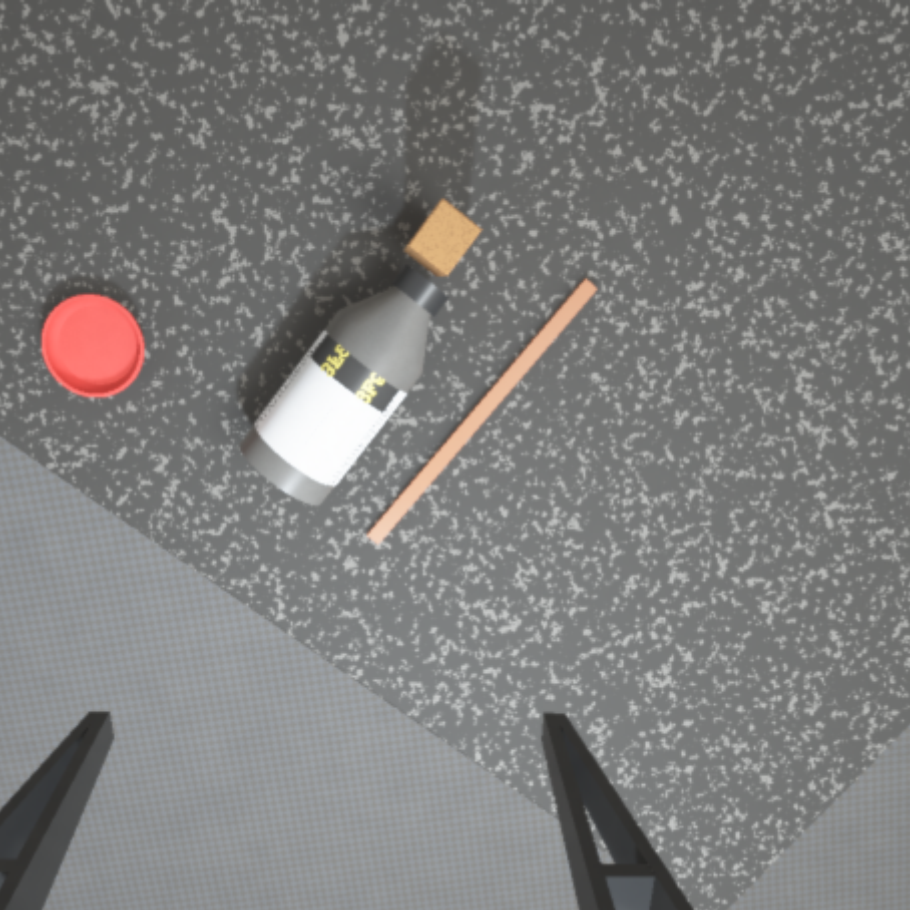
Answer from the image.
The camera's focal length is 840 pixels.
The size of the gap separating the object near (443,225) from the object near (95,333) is 0.16 metres.
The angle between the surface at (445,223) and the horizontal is 0°.
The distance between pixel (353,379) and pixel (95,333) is 0.16 metres.
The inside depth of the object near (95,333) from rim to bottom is 0.01 metres.
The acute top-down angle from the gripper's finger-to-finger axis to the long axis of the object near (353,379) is 52°.
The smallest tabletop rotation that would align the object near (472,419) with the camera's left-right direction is 50°.
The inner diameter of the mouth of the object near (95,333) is 0.06 metres.
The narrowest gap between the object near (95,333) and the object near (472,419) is 0.17 metres.
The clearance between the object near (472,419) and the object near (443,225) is 0.07 metres.
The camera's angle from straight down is 13°.
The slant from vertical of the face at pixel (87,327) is 90°.
